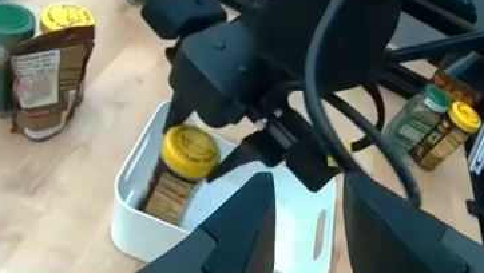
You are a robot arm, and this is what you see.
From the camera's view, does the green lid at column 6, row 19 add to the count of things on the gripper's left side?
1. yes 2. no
1.
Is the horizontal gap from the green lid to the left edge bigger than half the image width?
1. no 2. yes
1.
